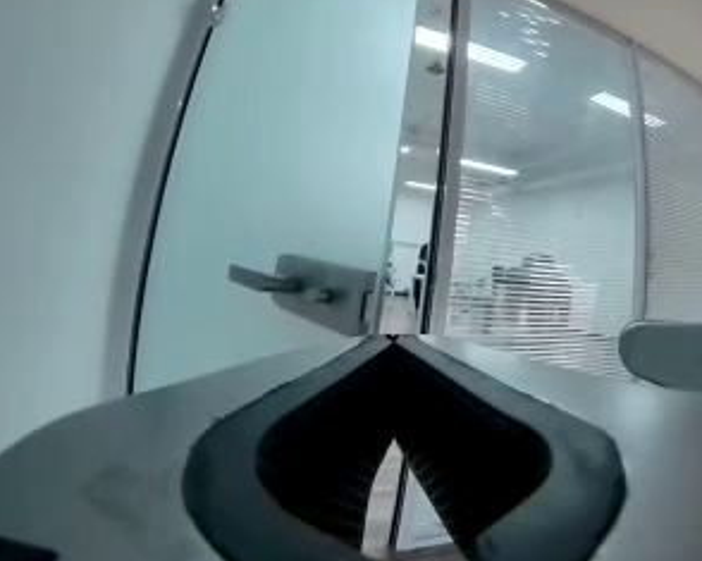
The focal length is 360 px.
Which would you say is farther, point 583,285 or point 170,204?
point 583,285

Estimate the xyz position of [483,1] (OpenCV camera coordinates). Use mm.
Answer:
(548, -1120, 1102)

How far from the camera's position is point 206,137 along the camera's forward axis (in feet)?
2.647

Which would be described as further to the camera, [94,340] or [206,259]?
[94,340]

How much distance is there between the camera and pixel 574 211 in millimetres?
1275

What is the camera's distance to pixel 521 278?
49.14 inches

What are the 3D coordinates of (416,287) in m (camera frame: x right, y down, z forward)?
(0.212, 0.027, 1.182)

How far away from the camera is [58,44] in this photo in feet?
1.359

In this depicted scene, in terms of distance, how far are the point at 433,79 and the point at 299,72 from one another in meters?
0.795

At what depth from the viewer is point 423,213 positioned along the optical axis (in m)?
1.157

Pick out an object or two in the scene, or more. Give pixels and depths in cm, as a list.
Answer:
- door [309, 125]: 49.0 cm

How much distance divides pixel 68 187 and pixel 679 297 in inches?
93.83

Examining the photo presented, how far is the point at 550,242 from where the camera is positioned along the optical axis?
126.1cm

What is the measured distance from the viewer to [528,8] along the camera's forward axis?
114.7 centimetres

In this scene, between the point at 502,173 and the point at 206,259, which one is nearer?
the point at 206,259

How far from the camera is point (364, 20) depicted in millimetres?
415

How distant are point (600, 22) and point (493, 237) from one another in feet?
4.337

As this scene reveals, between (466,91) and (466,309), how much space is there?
781 mm
